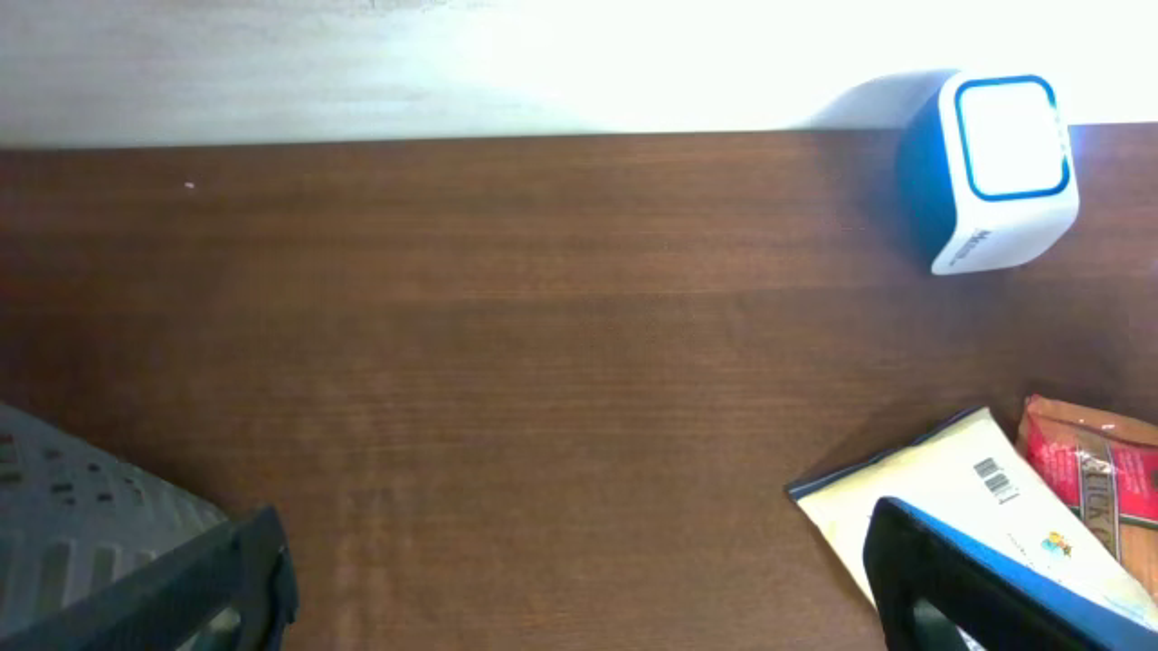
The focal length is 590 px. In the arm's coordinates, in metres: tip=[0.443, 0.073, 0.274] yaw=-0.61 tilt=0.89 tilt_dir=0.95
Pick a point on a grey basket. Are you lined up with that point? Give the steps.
Grey basket: pixel (94, 516)
Spot straight below the gripper: (573, 582)
Error right in the image ≈ -0.180 m
Error up in the image ≈ 0.016 m
Image right, in the arm's axes = (cos(yaw), sin(yaw)) = (cos(-0.61), sin(-0.61)) = (0.820, -0.573)
Image up, in the arm's axes = (-sin(yaw), cos(yaw)) = (0.573, 0.820)
Move = error right * image right + error up * image up = -0.180 * (0.820, -0.573) + 0.016 * (0.573, 0.820) = (-0.138, 0.116) m
New position = tip + move = (0.443, 0.073) + (-0.138, 0.116) = (0.305, 0.189) m
Length of the move = sqrt((-0.138)^2 + 0.116^2) = 0.180 m
Lined up (within 0.02 m)? 0.180 >= 0.02, so no
